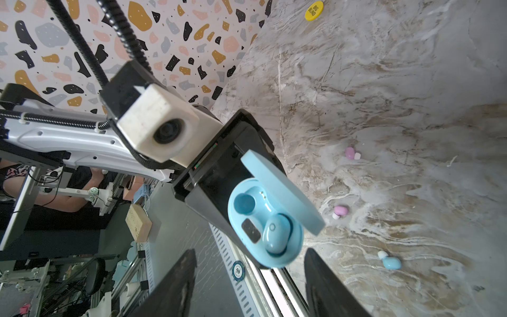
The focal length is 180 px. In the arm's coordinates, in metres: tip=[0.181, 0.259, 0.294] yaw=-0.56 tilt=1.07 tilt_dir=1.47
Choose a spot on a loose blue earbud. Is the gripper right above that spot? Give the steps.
Loose blue earbud: at (391, 262)
Where the gripper would land: (269, 256)
Gap right in the picture ≈ 0.044 m
Gap up in the picture ≈ -0.016 m
Picture right, in the arm's axes = (cos(yaw), sin(yaw)) = (cos(-0.56), sin(-0.56)) = (0.847, -0.531)
Picture up, in the arm's axes = (-sin(yaw), cos(yaw)) = (0.531, 0.847)
Move = gap right × picture right + gap up × picture up = 0.044 × (0.847, -0.531) + (-0.016) × (0.531, 0.847) = (0.029, -0.037) m
Goal = tip + move = (0.181, 0.259) + (0.029, -0.037) = (0.210, 0.222) m
Distance to move = √(0.029² + (-0.037)²) = 0.047 m
Lined up (within 0.02 m)? 0.047 ≥ 0.02, so no
